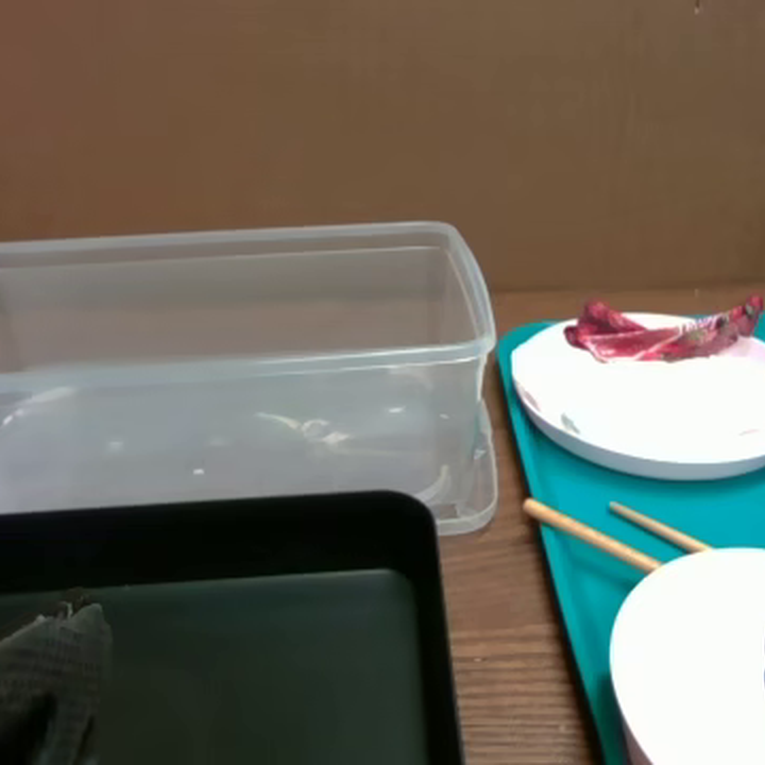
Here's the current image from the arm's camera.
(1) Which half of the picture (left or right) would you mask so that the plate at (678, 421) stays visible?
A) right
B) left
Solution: B) left
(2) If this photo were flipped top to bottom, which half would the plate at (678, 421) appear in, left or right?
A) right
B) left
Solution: A) right
